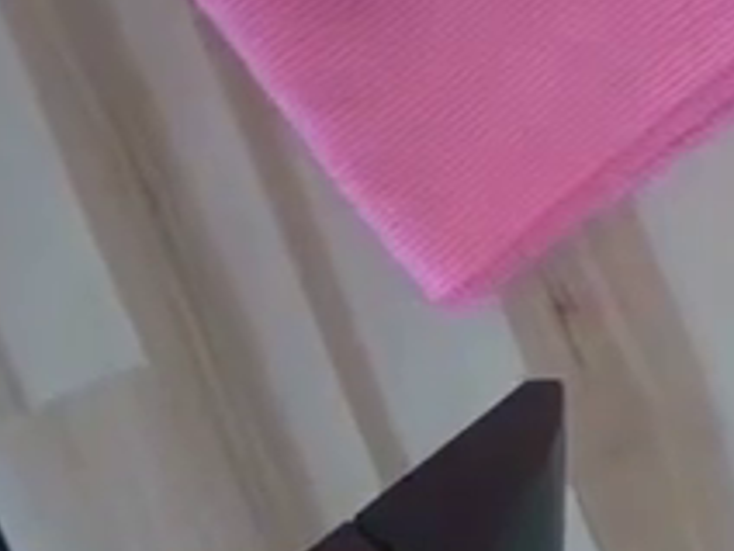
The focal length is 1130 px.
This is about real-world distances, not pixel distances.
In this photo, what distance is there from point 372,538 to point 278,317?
8.26 inches

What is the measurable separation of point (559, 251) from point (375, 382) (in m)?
0.055

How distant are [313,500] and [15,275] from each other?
0.091 m

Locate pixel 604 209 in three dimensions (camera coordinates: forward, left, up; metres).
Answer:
(0.257, -0.055, 0.015)

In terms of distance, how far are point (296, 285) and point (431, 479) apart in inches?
7.84

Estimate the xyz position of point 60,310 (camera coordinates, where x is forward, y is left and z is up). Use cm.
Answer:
(29.7, 7.2, -0.8)

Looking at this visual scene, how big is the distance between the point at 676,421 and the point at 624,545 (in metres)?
0.034

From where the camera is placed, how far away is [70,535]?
30.6 centimetres

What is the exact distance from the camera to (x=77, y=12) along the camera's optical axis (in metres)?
0.283

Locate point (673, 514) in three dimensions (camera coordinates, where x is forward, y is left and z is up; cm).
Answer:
(26.5, -7.4, -5.8)

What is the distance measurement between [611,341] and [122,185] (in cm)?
12.3

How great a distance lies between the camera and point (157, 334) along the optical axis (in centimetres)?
29.1

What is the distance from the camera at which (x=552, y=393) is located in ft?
0.327

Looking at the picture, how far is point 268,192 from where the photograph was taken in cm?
27.8

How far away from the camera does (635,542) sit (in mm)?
269

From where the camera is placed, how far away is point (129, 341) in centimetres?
29.3

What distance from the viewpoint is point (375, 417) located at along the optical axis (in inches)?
11.03

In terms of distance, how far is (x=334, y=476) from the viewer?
0.286 m
